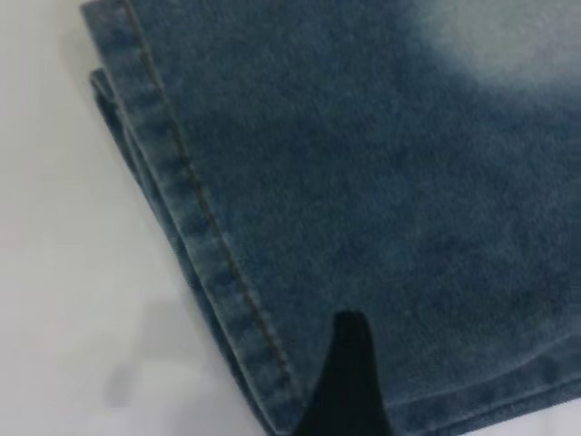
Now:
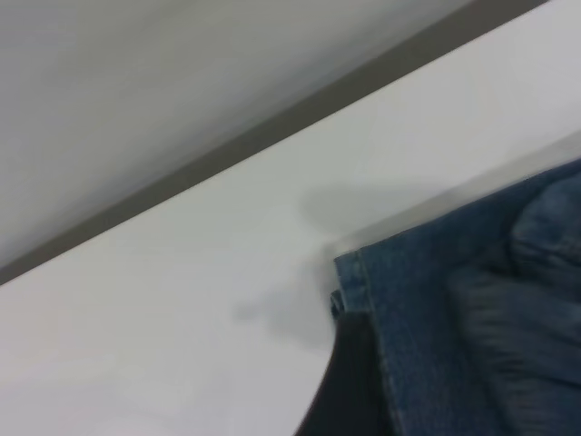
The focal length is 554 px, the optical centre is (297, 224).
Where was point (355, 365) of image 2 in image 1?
on the gripper
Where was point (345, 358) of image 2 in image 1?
on the gripper
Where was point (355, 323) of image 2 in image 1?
on the gripper
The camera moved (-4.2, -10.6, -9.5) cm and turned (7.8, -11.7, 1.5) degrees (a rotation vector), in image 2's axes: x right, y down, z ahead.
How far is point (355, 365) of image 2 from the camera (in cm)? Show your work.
In image 1: it moves with the camera, so can't triangulate
Depth by eye ≈ 10.0 cm
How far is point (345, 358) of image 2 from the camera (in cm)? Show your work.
In image 1: it moves with the camera, so can't triangulate
Depth by eye ≈ 10.3 cm
